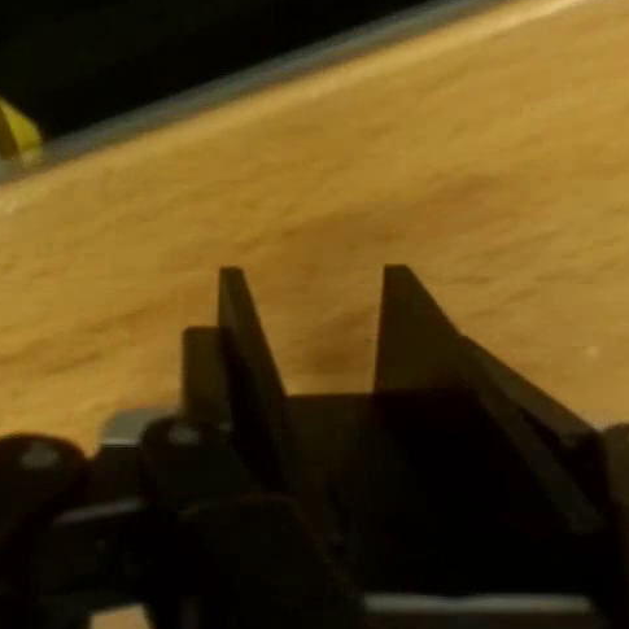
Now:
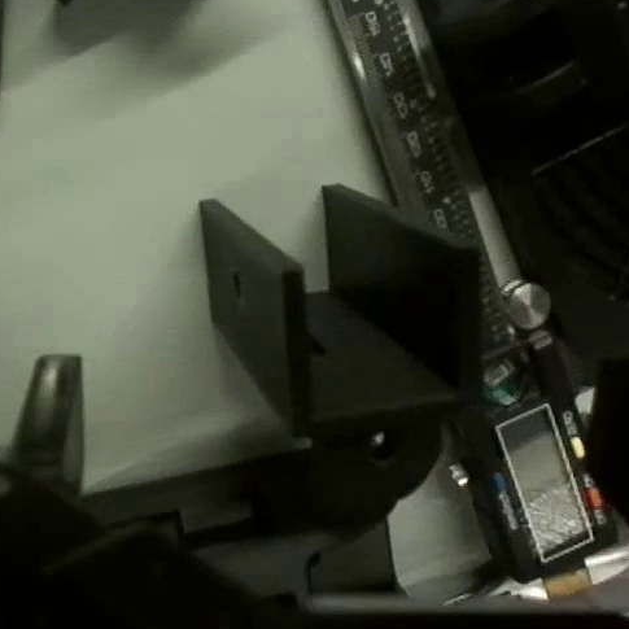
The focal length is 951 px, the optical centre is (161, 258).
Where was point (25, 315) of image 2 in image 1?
out of view
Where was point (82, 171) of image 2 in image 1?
out of view
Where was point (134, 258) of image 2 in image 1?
out of view
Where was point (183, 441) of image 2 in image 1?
out of view
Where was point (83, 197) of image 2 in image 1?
out of view
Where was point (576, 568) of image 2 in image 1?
out of view
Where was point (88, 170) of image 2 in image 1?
out of view
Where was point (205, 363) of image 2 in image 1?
out of view
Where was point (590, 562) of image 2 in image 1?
out of view
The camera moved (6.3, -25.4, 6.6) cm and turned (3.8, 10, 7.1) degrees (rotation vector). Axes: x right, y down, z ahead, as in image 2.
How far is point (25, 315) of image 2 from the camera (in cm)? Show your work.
Same point in image 1: out of view, so can't triangulate
Estimated depth: about 23.3 cm
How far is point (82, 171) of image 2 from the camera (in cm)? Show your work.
Same point in image 1: out of view, so can't triangulate
Estimated depth: about 22.7 cm
